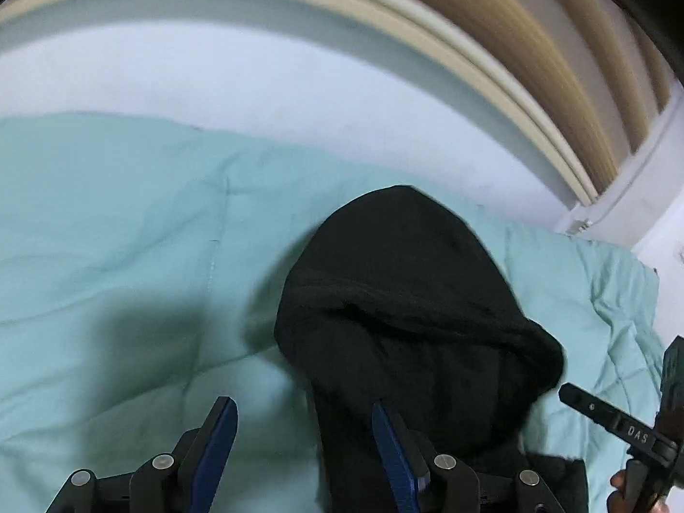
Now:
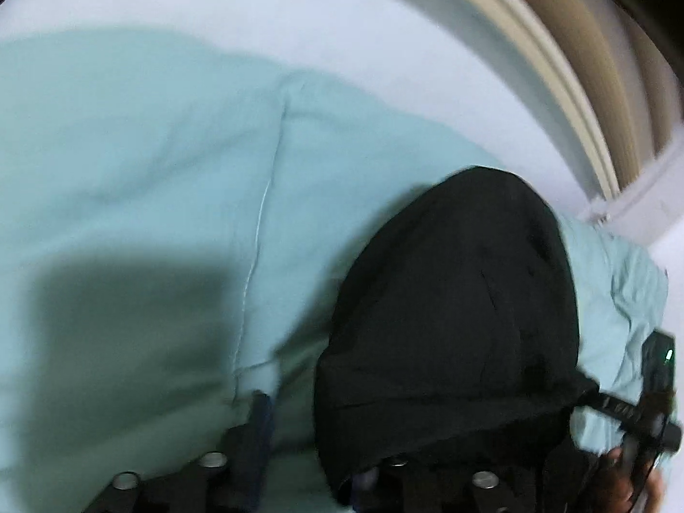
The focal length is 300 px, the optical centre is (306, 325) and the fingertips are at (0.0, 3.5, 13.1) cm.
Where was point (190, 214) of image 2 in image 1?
[165, 278]
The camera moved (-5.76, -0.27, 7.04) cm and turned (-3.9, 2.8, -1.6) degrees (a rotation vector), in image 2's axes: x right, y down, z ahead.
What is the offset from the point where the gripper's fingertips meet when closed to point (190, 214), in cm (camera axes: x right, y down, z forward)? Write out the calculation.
Same point in image 1: (165, 278)
Lens distortion: too large to triangulate
Estimated depth ≈ 11.7 cm
Right of the camera ≈ -5.1 cm
Down from the camera ≈ -4.8 cm
Offset = (right, down, depth) - fingertips = (-5.1, -4.8, 11.7) - (0.0, 3.5, 13.1) = (-5.1, -8.3, -1.4) cm
Between the fingers? no
